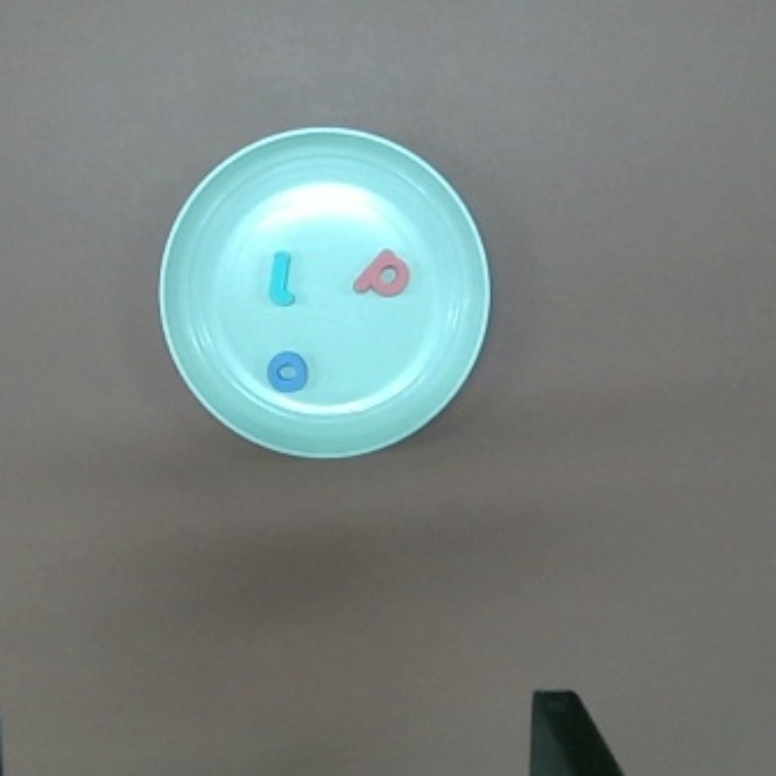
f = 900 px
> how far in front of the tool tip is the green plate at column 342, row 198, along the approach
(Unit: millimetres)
Something like 398 millimetres.
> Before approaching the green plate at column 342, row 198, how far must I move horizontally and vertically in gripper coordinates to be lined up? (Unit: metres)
You'd move 0.020 metres right and 0.132 metres up.
